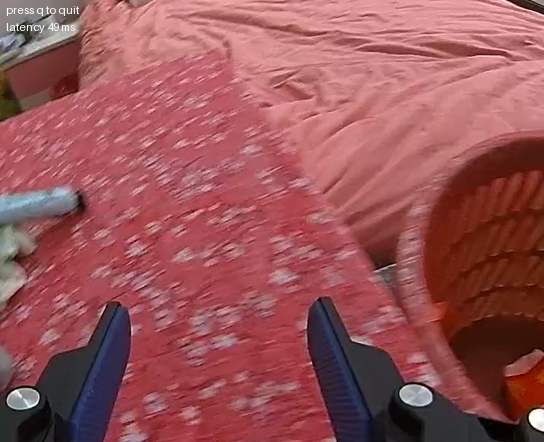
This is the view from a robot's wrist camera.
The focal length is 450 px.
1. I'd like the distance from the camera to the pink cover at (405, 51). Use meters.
1.035 m
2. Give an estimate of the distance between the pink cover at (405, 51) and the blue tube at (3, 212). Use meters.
1.012 m
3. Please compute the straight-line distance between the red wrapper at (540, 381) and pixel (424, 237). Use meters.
0.267 m
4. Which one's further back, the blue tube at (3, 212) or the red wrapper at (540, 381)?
The red wrapper
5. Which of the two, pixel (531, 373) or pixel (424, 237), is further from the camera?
Pixel (531, 373)
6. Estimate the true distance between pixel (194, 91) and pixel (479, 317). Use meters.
0.384 m
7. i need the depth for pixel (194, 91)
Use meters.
0.447 m
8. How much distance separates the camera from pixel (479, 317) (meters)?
0.437 m
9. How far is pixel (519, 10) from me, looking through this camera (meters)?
1.167 m
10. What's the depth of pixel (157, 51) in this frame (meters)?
1.272 m
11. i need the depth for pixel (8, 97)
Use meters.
1.962 m
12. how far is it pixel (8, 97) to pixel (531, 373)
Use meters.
2.386 m
